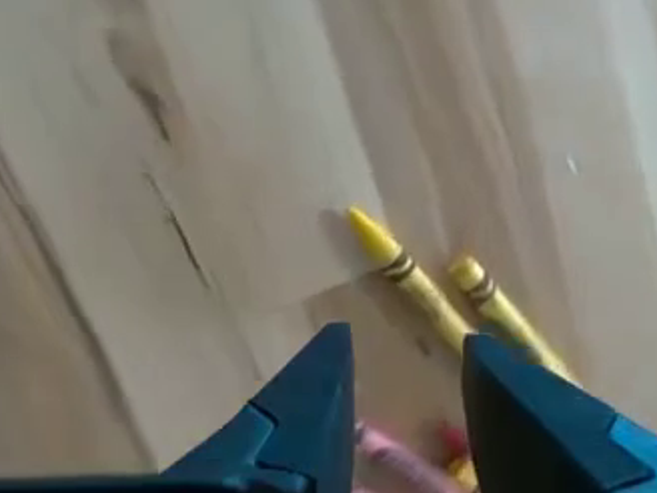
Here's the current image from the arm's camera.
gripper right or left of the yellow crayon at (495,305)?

left

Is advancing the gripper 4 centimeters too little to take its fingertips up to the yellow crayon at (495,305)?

yep

